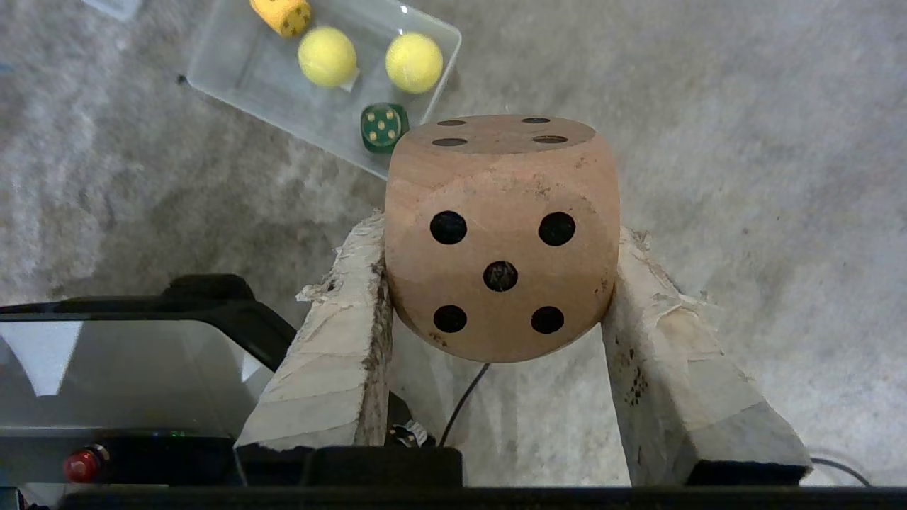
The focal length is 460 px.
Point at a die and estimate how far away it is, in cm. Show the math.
Location: (382, 121)
Endpoints: (384, 103), (384, 153)
Size in the image = 153 - 103 = 50 px
Real size ≈ 5.6 cm
Distance from the camera = focal length * real size / size in the image = 460 * 5.6 / 50 = 51.5 cm
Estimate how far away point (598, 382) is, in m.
0.596
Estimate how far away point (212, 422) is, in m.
0.364
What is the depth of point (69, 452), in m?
0.380
